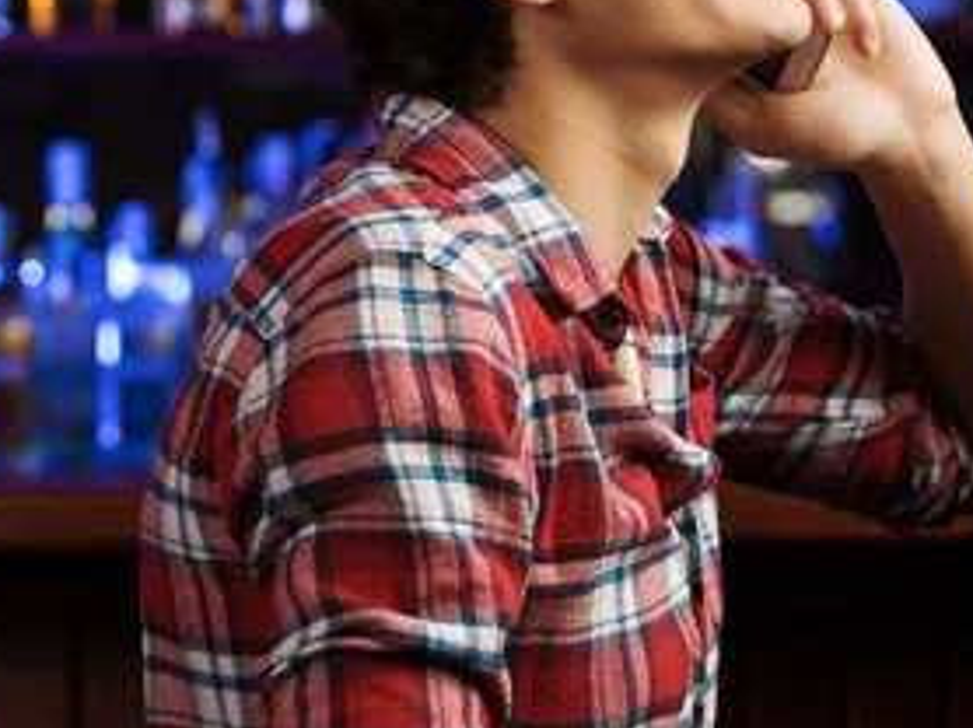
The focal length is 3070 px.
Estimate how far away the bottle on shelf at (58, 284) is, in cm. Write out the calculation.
Endpoints: (62, 139), (62, 470)
True span ≈ 38.4 cm
Span in the image = 470 - 139 = 331 px
Distance from the camera = focal length × true span / span in the image = 3070 × 38.4 / 331 = 356.2 cm
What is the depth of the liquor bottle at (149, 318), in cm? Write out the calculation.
Endpoints: (145, 204), (111, 465)
True span ≈ 30.5 cm
Span in the image = √((145 - 111)² + (465 - 204)²) = 263 px
Distance from the camera = focal length × true span / span in the image = 3070 × 30.5 / 263 = 356.0 cm
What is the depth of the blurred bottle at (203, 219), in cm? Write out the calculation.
Endpoints: (204, 106), (203, 327)
True span ≈ 27.7 cm
Span in the image = √((204 - 203)² + (327 - 106)²) = 221 px
Distance from the camera = focal length × true span / span in the image = 3070 × 27.7 / 221 = 384.8 cm
